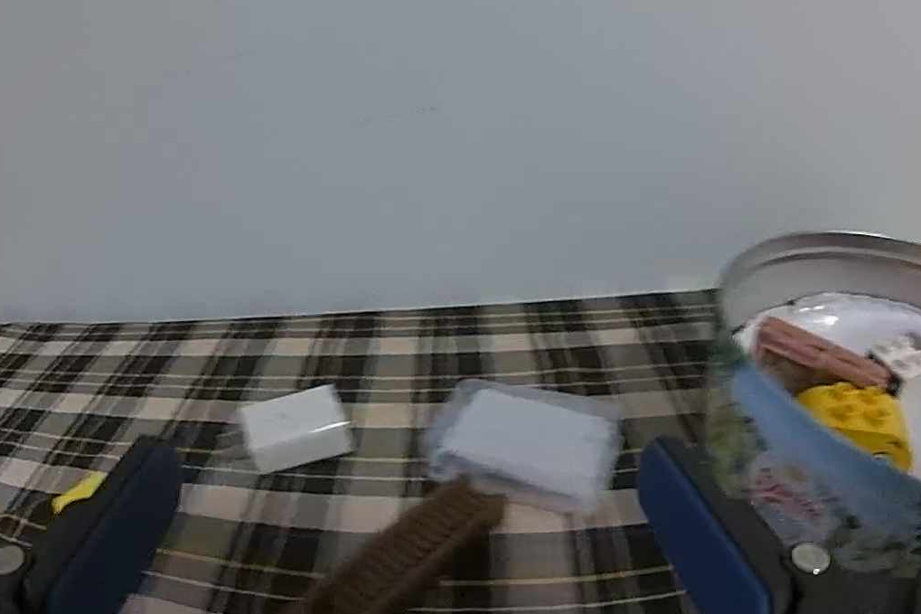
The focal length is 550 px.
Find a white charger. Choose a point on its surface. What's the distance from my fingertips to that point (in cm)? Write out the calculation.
Where the fingertips would meet: pixel (405, 429), depth ≈ 13.1 cm
White charger: pixel (305, 426), depth ≈ 25.0 cm
Ahead = object depth - fingertip depth = 25.0 - 13.1 = 11.9 cm
Right of the fingertips ≈ -4.7 cm
Down from the fingertips ≈ 3.1 cm
Total distance = √(ahead² + right² + down²) = √(11.9² + (-4.7)² + 3.1²) = 13.2 cm
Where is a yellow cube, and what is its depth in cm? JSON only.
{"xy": [867, 418], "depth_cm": 16.1}
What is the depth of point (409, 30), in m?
0.324
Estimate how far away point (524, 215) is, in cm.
36.7
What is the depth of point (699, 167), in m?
0.343
